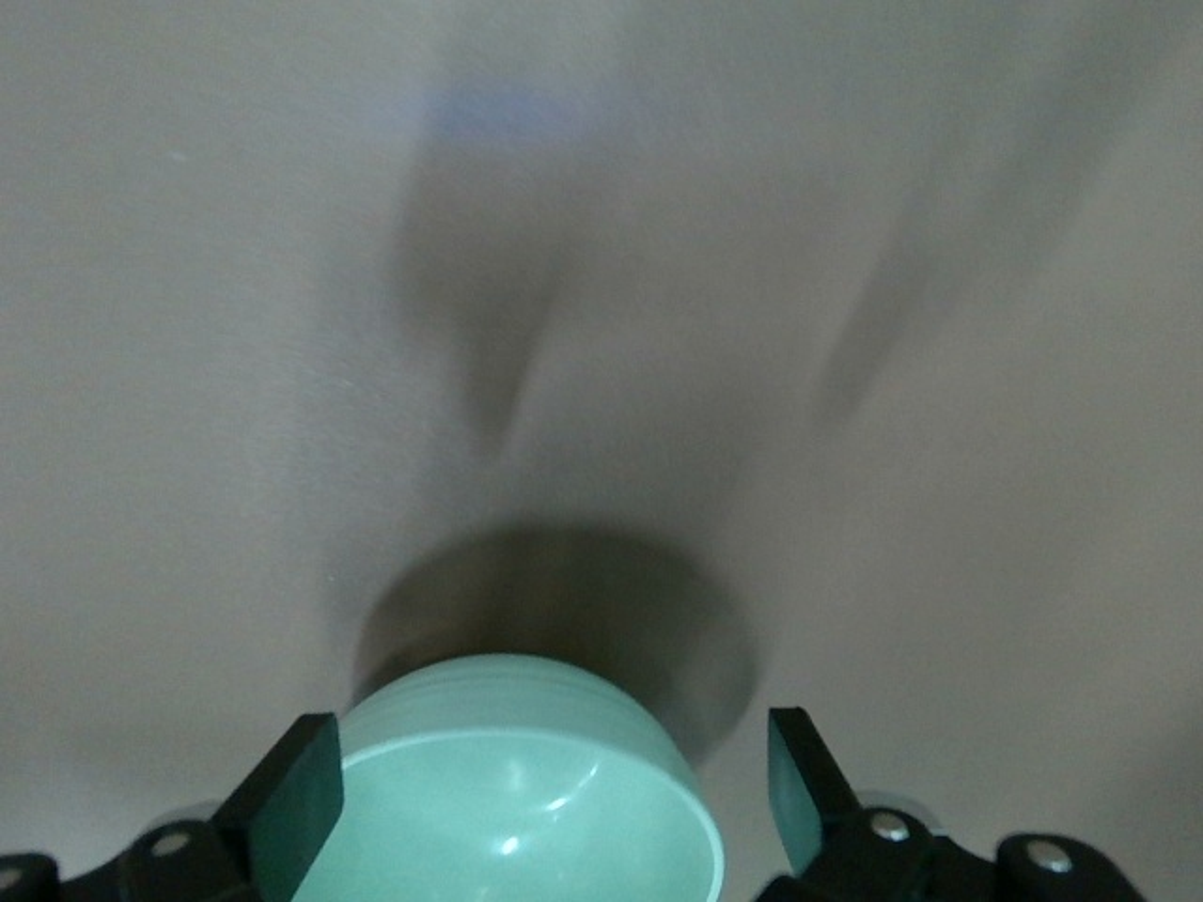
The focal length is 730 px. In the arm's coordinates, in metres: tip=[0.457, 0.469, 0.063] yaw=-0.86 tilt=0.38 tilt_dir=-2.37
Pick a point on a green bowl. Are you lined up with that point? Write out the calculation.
Green bowl: pixel (461, 780)
Where the gripper would land: (562, 552)
Gap right in the image ≈ -0.037 m
Gap up in the image ≈ -0.083 m
Image right, in the arm's axes = (cos(yaw), sin(yaw)) = (cos(-0.86), sin(-0.86)) = (0.652, -0.758)
Image up, in the arm's axes = (-sin(yaw), cos(yaw)) = (0.758, 0.652)
Move = gap right · image right + gap up · image up = -0.037 · (0.652, -0.758) + (-0.083) · (0.758, 0.652) = (-0.087, -0.026) m
New position = tip + move = (0.457, 0.469) + (-0.087, -0.026) = (0.370, 0.443) m
Length of the move = √((-0.087)² + (-0.026)²) = 0.091 m
Lined up (within 0.02 m)? 0.091 ≥ 0.02, so no
